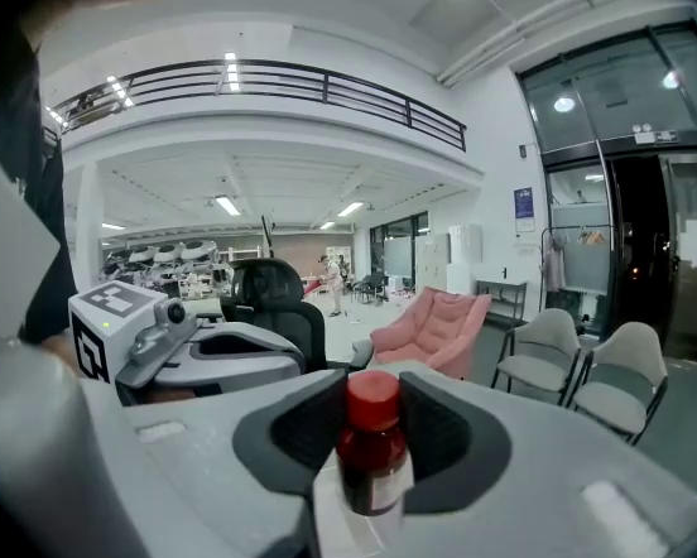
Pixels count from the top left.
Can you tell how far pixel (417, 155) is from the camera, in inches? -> about 92.7 inches
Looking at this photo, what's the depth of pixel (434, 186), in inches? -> about 149.7 inches
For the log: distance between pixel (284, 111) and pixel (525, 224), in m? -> about 3.709 metres
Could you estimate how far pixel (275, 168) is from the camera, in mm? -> about 2891 millimetres
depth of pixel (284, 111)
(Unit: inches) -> about 64.0 inches
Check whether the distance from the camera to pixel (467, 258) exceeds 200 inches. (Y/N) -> N
